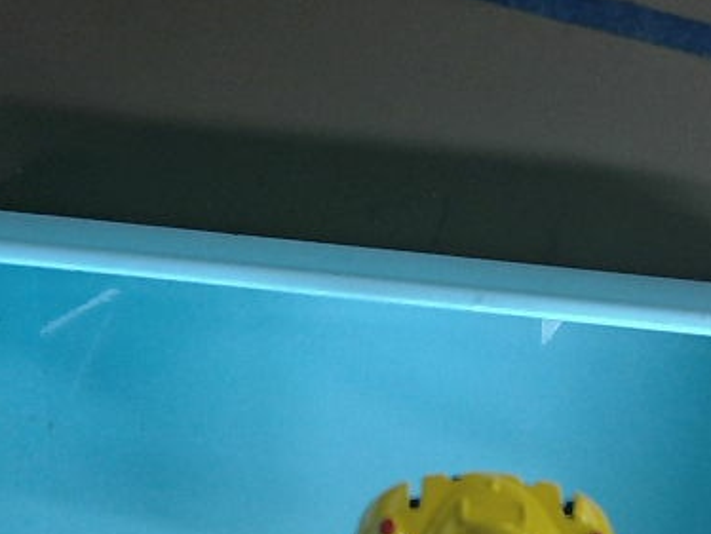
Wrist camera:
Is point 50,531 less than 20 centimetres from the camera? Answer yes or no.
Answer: No
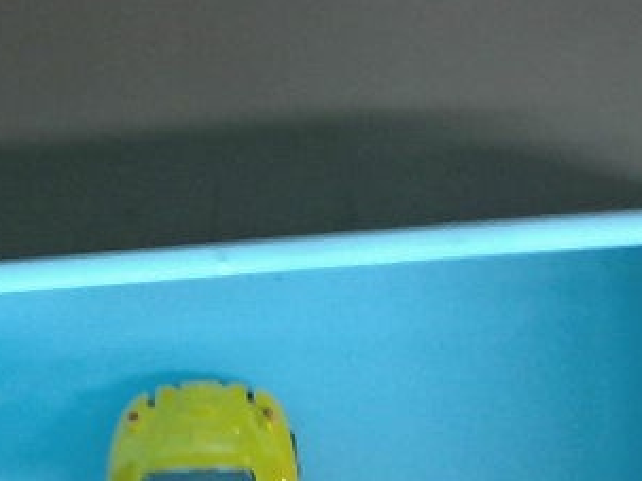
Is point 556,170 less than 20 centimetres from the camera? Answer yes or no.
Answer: No
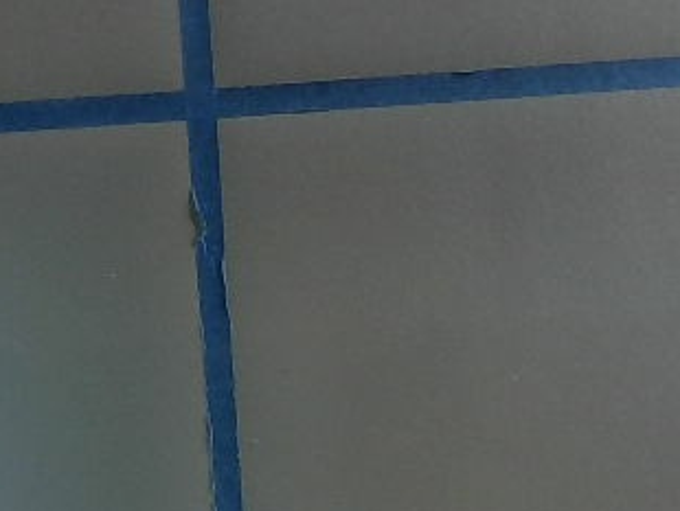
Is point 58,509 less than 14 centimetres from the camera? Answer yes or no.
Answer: No
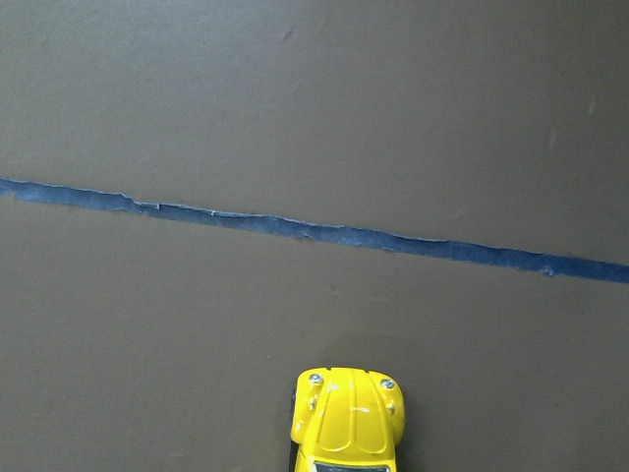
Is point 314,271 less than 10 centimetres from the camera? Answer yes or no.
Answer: No
